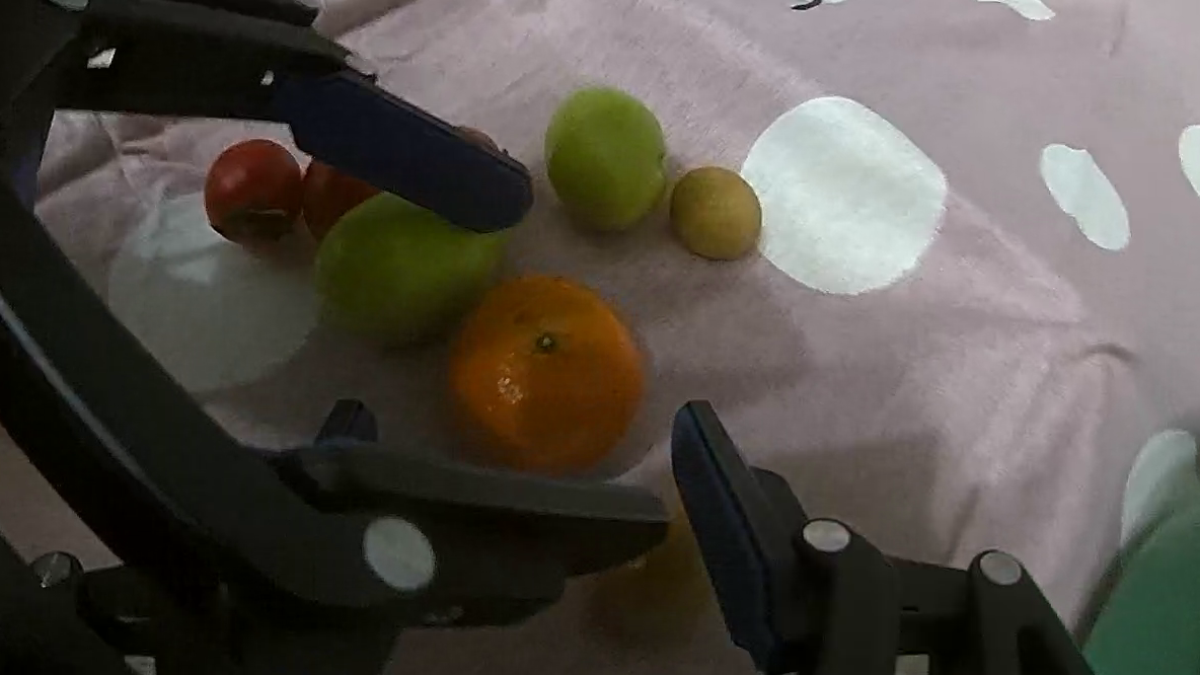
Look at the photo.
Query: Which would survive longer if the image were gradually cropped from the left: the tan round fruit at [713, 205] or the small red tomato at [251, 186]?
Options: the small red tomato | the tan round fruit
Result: the tan round fruit
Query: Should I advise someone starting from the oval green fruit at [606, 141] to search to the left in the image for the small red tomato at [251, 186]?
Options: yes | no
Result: yes
